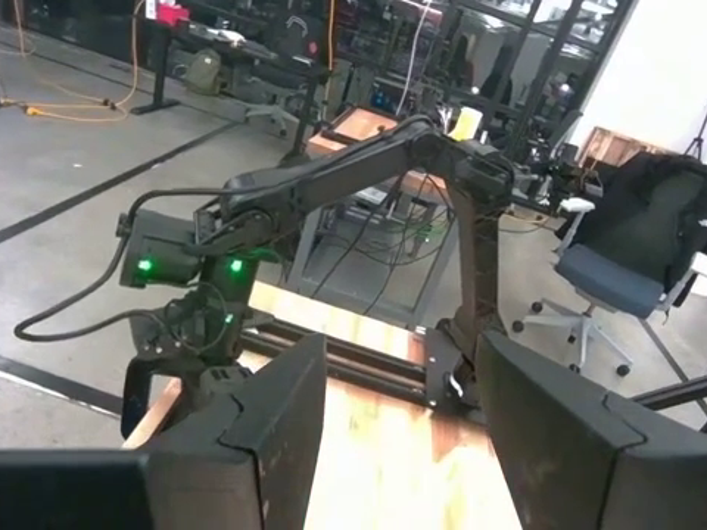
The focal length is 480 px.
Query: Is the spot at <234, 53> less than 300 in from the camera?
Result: yes
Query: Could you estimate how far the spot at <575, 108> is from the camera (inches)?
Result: Depth: 172.8 in.
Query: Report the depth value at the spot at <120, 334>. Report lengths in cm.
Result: I'd say 182.9 cm.
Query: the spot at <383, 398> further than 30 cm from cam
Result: yes
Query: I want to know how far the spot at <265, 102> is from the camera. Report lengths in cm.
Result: Roughly 457.0 cm.
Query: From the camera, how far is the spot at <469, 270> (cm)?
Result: That's 61.3 cm.
